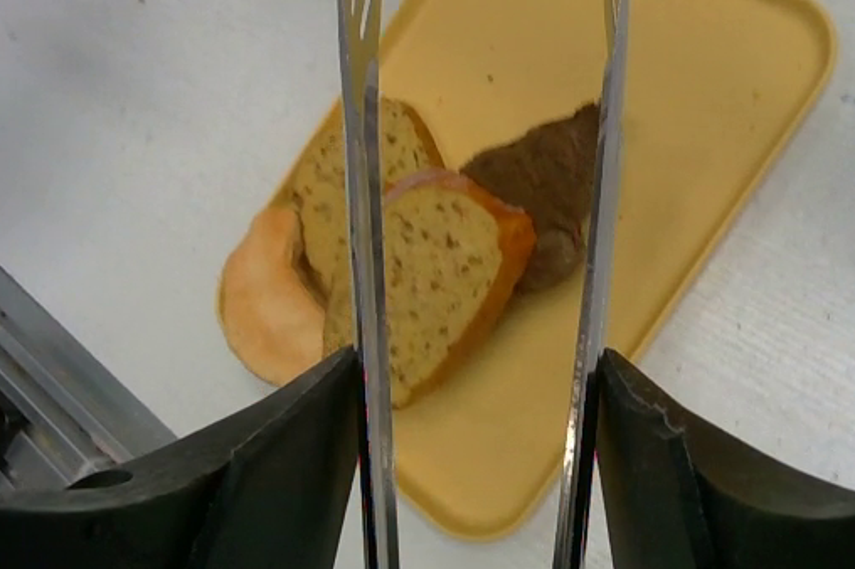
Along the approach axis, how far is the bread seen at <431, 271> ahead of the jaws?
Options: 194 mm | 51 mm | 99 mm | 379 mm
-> 99 mm
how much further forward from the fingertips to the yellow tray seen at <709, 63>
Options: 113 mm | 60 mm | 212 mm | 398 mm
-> 212 mm
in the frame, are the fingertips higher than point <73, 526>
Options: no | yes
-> yes
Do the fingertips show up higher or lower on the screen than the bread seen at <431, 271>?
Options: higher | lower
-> lower
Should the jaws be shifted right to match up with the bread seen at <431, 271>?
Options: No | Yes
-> No
